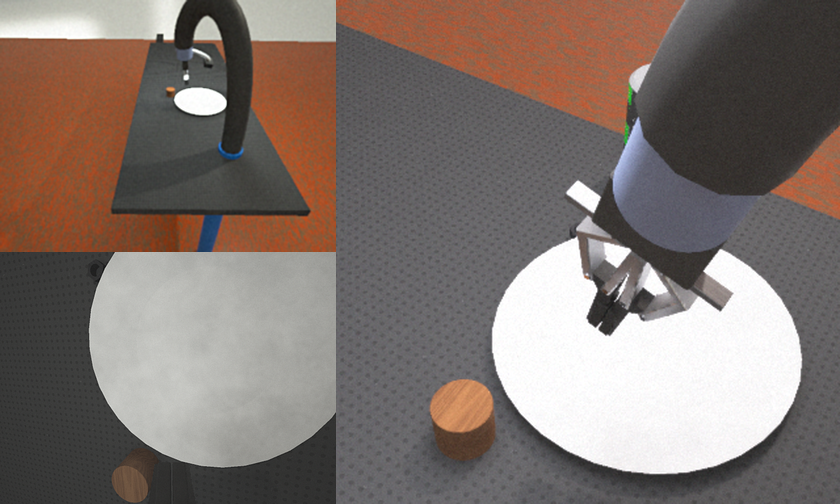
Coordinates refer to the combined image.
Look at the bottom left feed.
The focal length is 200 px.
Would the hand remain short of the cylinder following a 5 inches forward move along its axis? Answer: no
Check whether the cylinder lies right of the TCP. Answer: no
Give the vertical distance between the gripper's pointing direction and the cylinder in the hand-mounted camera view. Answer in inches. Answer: 2.9 inches down
